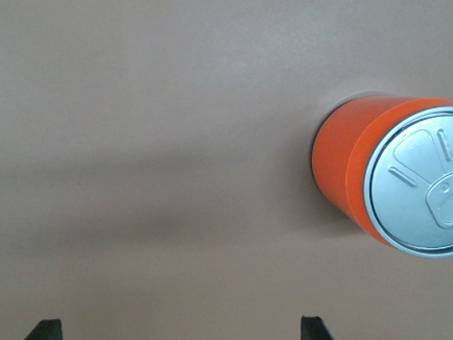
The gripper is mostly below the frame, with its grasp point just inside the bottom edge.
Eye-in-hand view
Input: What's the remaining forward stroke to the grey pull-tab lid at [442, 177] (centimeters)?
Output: 26.3 cm
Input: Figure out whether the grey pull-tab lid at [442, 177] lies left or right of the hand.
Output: right
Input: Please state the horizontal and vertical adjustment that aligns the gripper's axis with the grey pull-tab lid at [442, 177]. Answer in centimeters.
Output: 25.9 cm to the right, then 2.8 cm up
